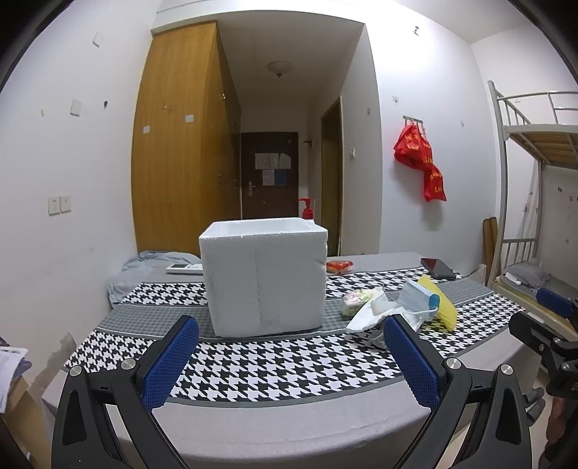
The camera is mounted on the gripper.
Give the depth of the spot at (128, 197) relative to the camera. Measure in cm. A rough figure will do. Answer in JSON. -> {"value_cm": 129}
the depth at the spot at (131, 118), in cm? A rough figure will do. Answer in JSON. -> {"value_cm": 113}
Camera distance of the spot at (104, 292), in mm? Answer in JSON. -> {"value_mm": 1002}
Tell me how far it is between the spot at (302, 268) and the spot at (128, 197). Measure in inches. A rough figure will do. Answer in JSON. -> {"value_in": 64}
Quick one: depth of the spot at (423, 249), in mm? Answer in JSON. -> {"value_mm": 1618}
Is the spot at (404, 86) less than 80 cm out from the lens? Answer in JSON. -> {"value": false}
